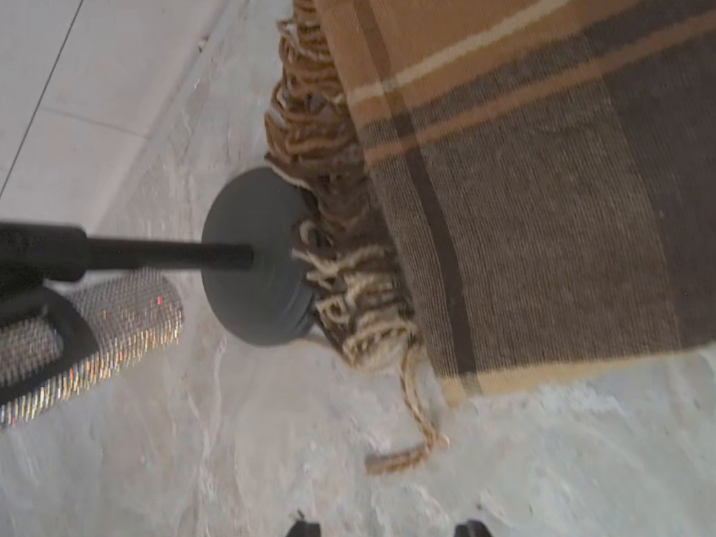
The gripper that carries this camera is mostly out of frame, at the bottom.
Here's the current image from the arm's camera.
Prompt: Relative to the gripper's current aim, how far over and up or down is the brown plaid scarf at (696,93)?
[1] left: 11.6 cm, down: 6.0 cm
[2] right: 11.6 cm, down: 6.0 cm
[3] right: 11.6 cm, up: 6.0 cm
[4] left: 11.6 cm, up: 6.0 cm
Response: [3] right: 11.6 cm, up: 6.0 cm

